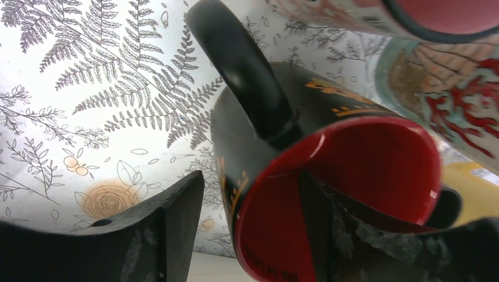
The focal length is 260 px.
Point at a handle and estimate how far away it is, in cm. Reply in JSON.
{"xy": [229, 46], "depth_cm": 8.6}
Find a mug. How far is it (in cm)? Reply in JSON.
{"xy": [295, 124], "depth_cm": 9.8}
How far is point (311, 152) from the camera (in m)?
0.218
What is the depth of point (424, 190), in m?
0.127
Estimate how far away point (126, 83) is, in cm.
17.3
